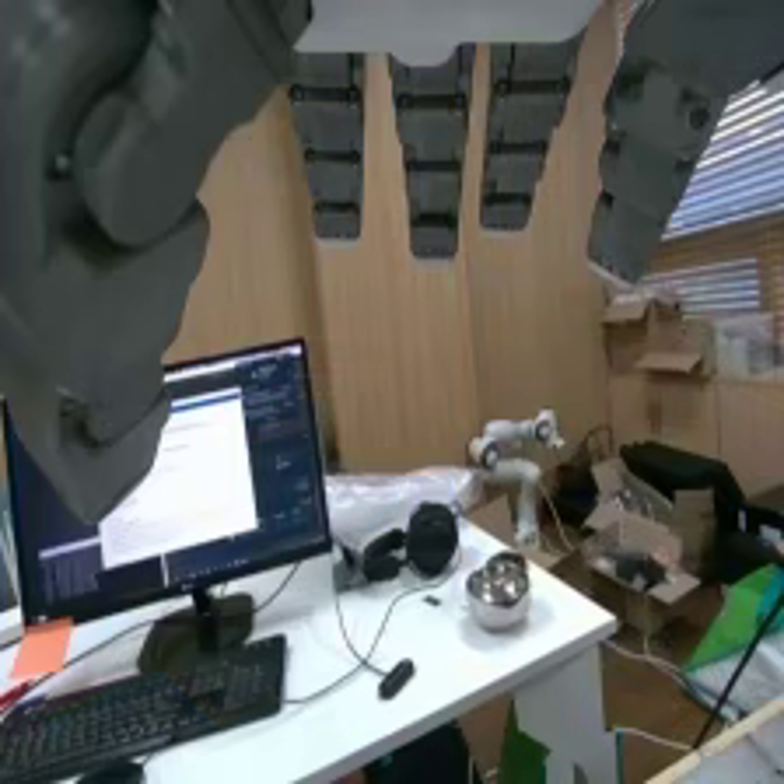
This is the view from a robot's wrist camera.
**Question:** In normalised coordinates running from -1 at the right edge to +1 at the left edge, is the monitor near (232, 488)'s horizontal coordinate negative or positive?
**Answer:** positive

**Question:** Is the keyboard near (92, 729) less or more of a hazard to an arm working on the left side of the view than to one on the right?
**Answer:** more

